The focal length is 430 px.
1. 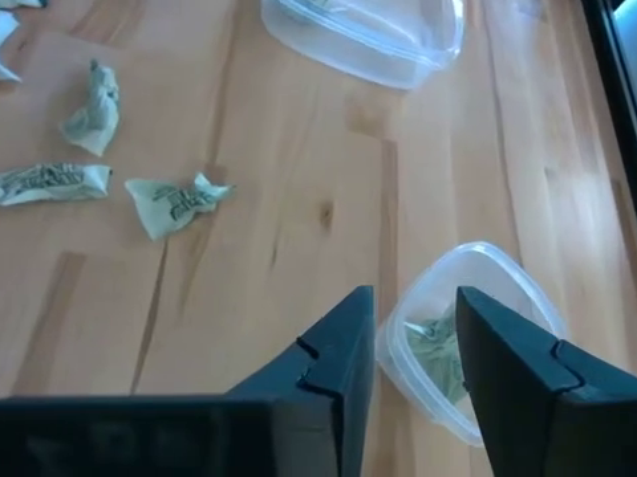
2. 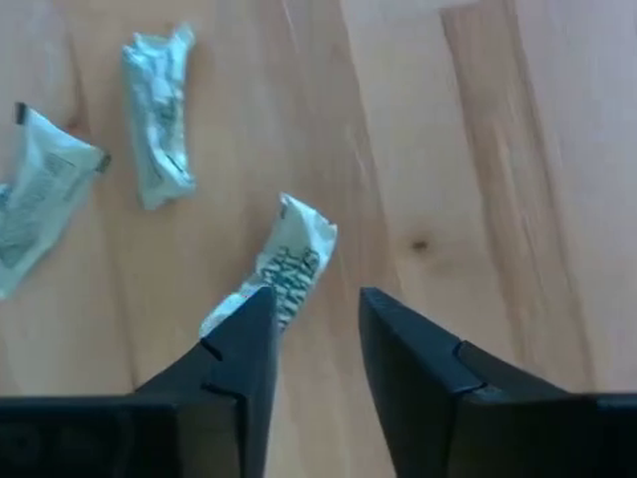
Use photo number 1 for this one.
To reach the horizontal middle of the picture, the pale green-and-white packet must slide right.
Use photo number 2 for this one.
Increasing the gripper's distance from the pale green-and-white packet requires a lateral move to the right.
